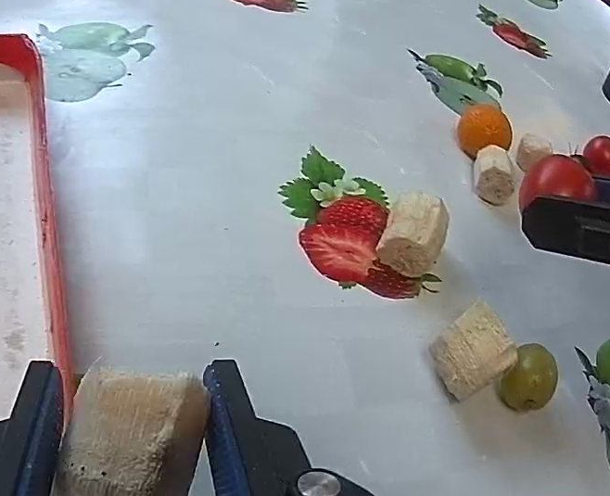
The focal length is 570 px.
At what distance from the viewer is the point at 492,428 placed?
22.2 centimetres

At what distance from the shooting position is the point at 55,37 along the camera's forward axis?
0.321 metres

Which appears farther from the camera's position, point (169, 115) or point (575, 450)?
point (169, 115)

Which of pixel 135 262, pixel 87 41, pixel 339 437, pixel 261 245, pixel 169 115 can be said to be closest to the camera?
pixel 339 437

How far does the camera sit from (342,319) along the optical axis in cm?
23.6

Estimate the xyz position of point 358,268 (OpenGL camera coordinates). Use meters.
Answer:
(0.024, -0.009, -0.258)

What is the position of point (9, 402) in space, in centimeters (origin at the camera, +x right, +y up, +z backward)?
(-9.7, -5.4, -16.9)

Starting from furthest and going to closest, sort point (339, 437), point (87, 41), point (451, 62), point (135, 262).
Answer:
1. point (451, 62)
2. point (87, 41)
3. point (135, 262)
4. point (339, 437)

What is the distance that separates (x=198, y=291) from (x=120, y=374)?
0.385ft

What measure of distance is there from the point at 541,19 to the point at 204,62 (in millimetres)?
450

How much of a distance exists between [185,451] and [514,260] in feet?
0.770

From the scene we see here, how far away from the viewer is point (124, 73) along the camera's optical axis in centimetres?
30.9

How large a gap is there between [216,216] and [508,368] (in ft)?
0.465

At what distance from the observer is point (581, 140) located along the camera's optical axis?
1.349 feet

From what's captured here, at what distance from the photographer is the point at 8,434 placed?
0.086 m

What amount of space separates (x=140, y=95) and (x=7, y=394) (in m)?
0.188

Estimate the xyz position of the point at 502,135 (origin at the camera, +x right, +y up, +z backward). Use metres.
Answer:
(0.124, 0.065, -0.330)

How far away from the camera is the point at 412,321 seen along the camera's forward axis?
0.246m

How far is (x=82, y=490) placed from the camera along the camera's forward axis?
94 millimetres

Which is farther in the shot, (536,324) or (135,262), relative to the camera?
(536,324)

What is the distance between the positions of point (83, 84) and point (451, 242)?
21.8 cm

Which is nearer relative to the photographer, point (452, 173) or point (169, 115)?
point (169, 115)

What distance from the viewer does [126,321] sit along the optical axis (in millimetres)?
206
